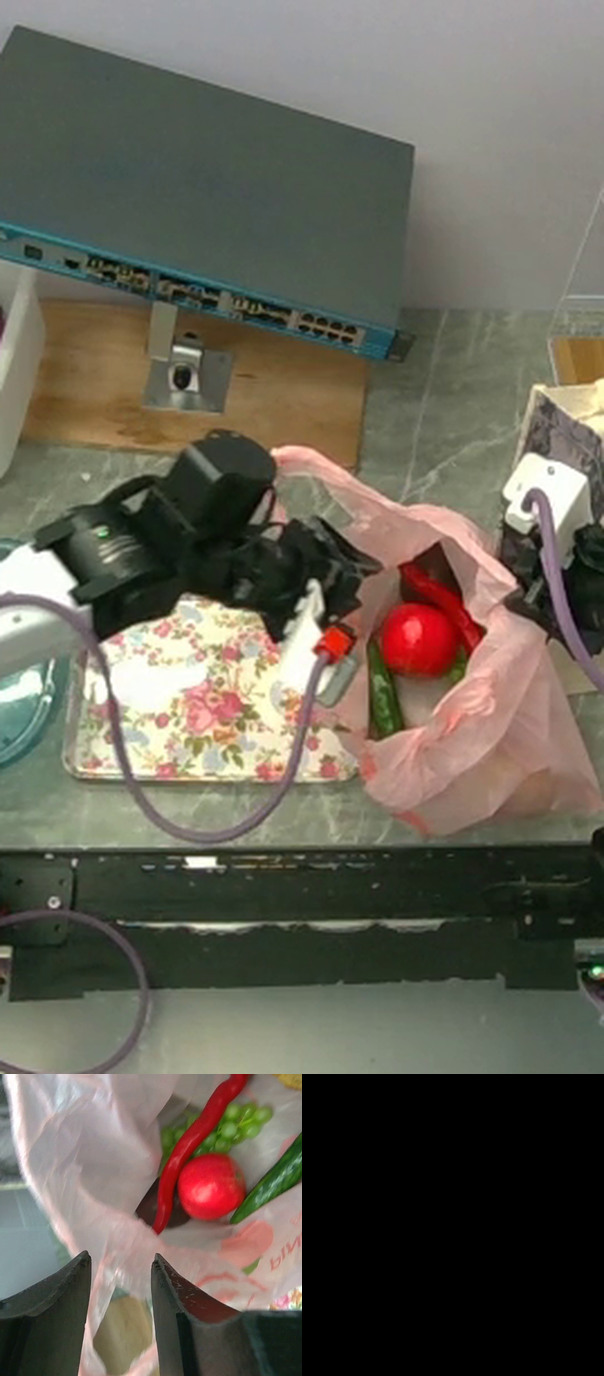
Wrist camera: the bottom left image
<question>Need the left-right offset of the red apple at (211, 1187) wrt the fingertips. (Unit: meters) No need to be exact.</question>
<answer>0.09 to the right</answer>
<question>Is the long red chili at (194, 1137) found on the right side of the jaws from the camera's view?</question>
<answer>Yes.</answer>
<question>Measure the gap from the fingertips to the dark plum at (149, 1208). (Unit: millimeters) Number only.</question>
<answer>221</answer>
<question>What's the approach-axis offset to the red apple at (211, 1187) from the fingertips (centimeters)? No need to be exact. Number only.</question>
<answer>14</answer>
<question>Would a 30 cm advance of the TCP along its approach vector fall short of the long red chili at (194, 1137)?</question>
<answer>No.</answer>
